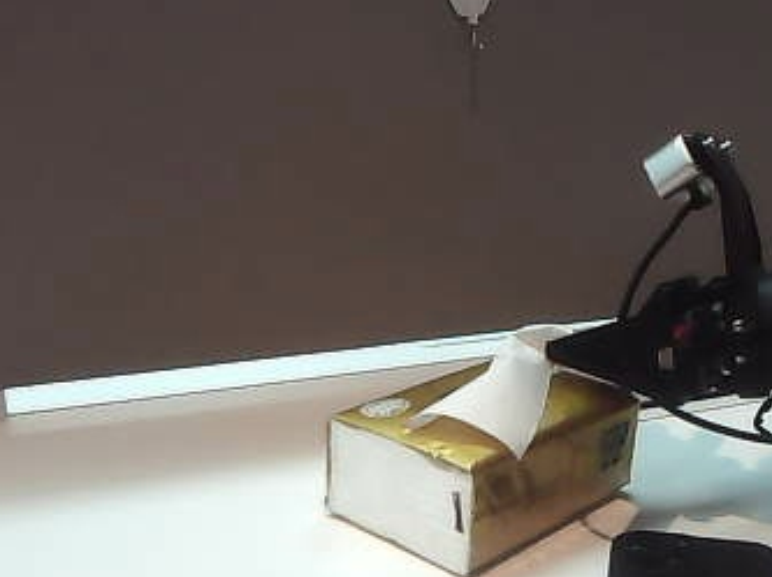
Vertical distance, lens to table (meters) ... 0.25
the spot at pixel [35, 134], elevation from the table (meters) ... 0.17
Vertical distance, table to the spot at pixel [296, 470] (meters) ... 0.00
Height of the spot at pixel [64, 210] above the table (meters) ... 0.13
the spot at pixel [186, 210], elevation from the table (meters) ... 0.12
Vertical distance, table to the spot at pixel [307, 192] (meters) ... 0.13
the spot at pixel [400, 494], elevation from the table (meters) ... 0.03
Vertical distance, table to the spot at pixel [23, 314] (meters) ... 0.07
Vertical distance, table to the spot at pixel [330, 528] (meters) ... 0.00
